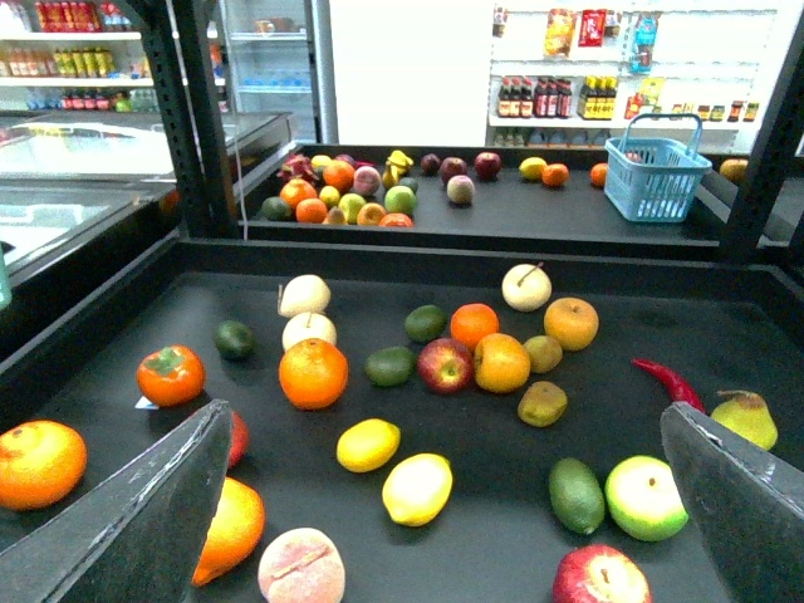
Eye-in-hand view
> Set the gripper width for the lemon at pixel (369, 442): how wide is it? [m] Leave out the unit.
0.076
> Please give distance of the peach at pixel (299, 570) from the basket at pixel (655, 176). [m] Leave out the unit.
1.301
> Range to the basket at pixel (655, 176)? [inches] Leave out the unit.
51.9
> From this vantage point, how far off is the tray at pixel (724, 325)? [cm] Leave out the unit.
89.4
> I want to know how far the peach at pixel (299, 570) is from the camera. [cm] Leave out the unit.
44.1
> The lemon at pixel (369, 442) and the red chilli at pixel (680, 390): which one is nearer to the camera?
lemon
